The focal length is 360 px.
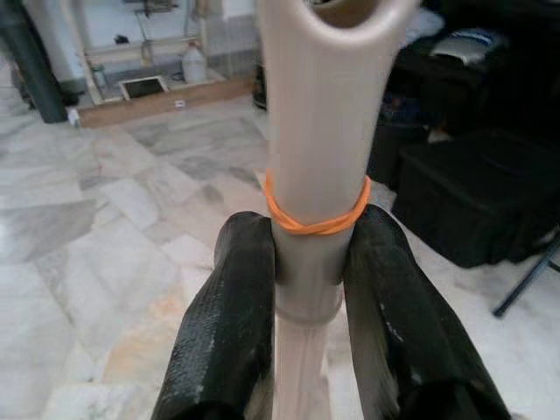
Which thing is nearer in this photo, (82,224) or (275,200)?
(275,200)

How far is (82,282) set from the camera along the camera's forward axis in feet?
3.382

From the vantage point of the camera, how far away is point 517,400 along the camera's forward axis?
77.3 centimetres

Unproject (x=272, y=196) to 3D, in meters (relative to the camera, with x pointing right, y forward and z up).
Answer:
(-0.002, 0.078, 0.003)

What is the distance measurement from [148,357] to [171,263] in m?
0.290

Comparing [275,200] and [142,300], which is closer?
[275,200]

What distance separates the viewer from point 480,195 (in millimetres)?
910

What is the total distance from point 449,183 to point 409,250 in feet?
3.233

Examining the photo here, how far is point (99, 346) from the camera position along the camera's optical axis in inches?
34.81

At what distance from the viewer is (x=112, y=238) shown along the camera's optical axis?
1166mm

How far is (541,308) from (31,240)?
1.533 meters

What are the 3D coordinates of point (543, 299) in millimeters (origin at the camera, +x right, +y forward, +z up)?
(701, 960, -246)

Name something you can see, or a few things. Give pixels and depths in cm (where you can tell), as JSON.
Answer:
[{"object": "small broom", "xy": [311, 149], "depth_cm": 6.5}, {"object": "orange rubber band", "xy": [316, 227]}]

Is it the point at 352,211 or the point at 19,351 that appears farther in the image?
the point at 19,351

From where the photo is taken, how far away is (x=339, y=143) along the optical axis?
2.56 inches

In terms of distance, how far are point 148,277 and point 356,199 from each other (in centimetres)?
106.6

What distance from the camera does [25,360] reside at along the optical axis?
861 millimetres

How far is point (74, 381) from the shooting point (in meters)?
0.825
